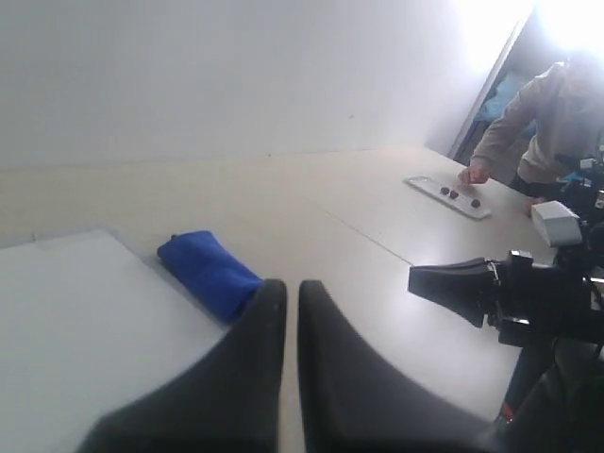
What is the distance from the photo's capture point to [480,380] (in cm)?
58.1

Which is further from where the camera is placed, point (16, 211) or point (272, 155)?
point (272, 155)

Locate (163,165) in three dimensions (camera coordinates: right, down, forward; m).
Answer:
(-0.253, -0.074, 0.862)

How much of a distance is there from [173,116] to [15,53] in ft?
0.899

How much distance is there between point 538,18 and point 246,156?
5.058ft

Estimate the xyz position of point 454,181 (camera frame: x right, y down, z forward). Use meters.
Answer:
(0.485, -0.075, 1.465)

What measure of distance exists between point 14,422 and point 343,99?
3.302ft

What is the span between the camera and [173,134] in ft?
2.786

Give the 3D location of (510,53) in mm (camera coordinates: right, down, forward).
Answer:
(842, -611, 1882)

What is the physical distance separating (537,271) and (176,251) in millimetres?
412

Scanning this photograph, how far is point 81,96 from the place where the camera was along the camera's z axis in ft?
2.251

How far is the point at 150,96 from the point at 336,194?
1.427ft

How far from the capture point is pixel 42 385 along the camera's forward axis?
1.277 ft

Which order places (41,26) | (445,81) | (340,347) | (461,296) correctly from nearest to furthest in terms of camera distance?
(340,347) < (461,296) < (41,26) < (445,81)

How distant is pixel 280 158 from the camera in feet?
3.673

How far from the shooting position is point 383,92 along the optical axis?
1330 mm

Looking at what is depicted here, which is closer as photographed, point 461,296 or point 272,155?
point 461,296

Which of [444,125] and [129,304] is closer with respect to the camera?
[129,304]

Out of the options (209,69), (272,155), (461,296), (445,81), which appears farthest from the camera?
(445,81)

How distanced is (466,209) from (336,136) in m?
0.396

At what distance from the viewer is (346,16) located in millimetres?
1021

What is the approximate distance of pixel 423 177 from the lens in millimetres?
1377

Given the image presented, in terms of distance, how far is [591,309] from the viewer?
0.388m
